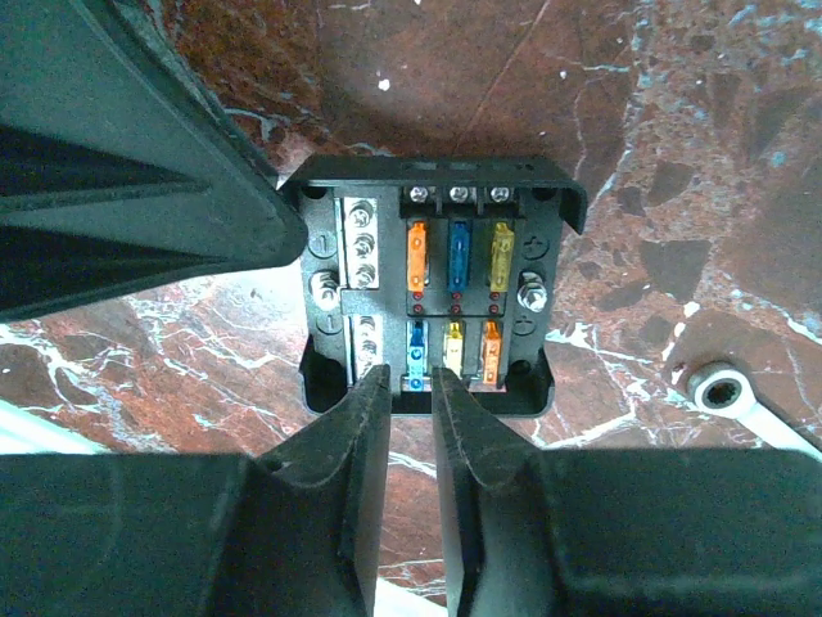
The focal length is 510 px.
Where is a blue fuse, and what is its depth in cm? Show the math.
Location: (460, 237)
Edge pixels: (459, 223), (459, 292)
Size in the image = 292 - 223 = 69 px
Physical size ~ 2.2 cm
Depth = focal length * physical size / size in the image = 510 * 2.2 / 69 = 16.3 cm
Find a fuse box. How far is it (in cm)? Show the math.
Location: (429, 257)
Edge pixels: (304, 285), (552, 287)
Size in the image = sqrt((552 - 304)**2 + (287 - 285)**2) = 248 px
Physical size ~ 8.1 cm
Depth = focal length * physical size / size in the image = 510 * 8.1 / 248 = 16.7 cm
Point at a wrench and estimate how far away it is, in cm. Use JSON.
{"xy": [721, 391], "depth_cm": 20.6}
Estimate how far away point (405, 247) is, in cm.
15.3
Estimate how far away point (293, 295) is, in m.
0.191
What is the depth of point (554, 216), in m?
0.153
